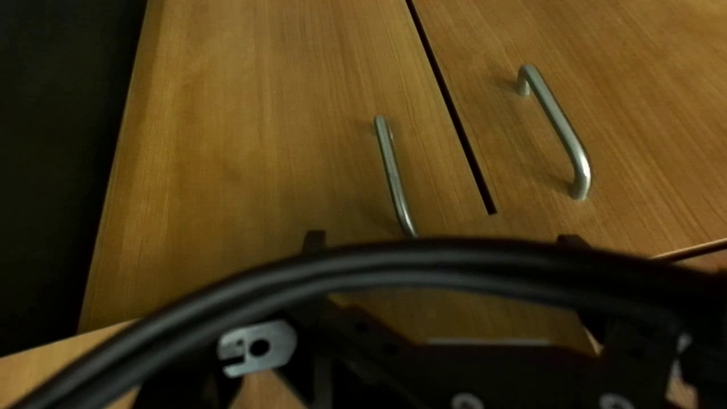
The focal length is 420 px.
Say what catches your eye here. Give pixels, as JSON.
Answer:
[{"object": "black cable", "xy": [420, 267]}]

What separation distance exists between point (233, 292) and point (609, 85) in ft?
0.961

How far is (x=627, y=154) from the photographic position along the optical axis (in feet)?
0.835

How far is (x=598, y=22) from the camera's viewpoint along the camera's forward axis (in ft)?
1.034

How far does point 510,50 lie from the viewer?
33.0 cm

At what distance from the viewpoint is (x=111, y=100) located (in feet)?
1.639

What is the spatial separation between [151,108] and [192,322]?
0.464 meters

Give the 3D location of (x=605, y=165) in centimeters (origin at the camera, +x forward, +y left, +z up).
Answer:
(25.6, -14.8, 2.4)

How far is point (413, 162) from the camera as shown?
0.318 metres

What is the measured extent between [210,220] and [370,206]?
0.479ft

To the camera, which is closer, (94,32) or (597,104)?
(597,104)

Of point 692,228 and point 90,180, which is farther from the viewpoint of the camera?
point 90,180

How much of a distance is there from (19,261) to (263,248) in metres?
0.200

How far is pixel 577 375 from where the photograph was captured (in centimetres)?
8.5

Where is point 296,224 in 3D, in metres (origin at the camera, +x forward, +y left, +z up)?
(0.329, 0.054, -0.016)

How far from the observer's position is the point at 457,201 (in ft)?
0.948

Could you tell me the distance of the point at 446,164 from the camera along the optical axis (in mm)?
307

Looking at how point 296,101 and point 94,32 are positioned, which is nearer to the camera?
point 296,101
